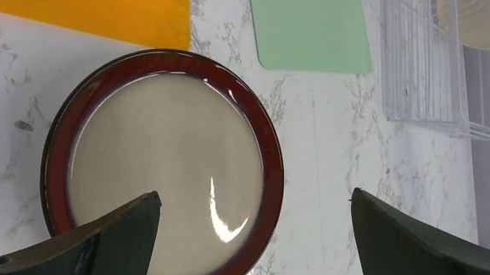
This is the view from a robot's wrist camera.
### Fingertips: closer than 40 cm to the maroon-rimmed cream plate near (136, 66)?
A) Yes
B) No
A

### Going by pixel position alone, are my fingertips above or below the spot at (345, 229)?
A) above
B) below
A

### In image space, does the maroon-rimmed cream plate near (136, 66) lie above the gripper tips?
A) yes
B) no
A

